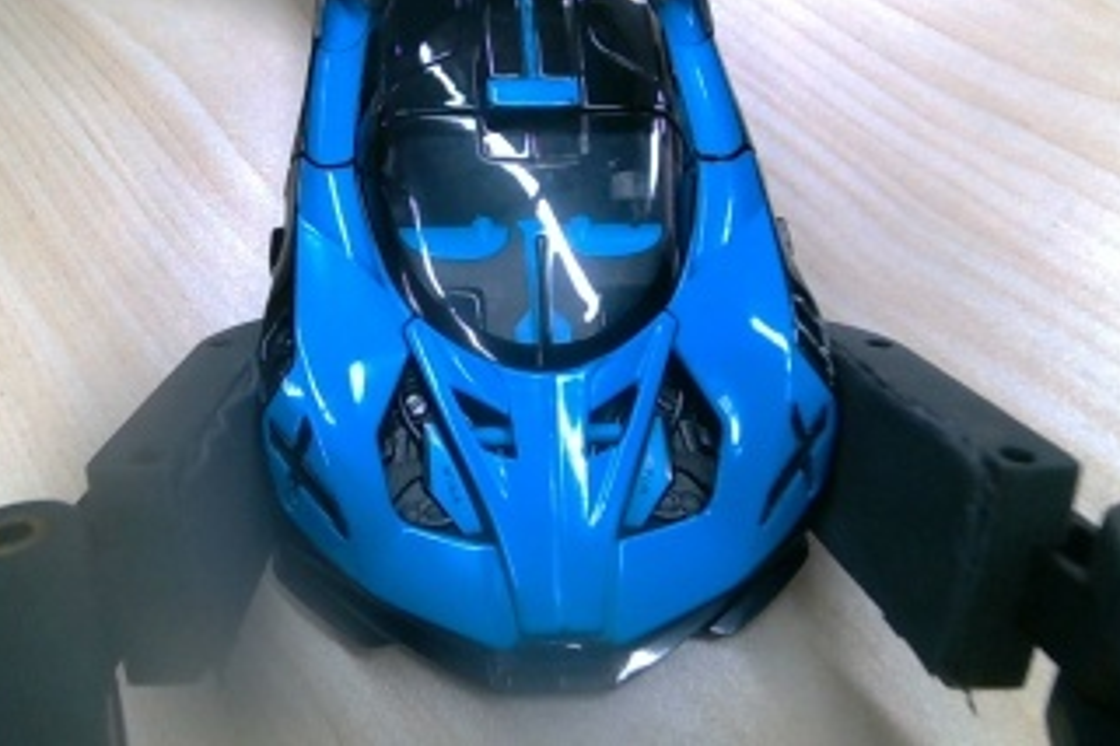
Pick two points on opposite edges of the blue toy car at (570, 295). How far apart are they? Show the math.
Real span ≈ 5.8 cm
Edge pixels: (271, 295), (806, 295)
Span in the image = 806 - 271 = 535 px
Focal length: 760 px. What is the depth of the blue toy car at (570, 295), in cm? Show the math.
Distance = focal length · real span / span in the image = 760 · 5.8 / 535 = 8.2 cm
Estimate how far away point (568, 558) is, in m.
0.071
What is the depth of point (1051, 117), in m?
0.139
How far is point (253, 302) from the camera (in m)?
0.121
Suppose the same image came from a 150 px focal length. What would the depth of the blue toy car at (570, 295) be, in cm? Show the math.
Distance = focal length · real span / span in the image = 150 · 5.8 / 535 = 1.6 cm
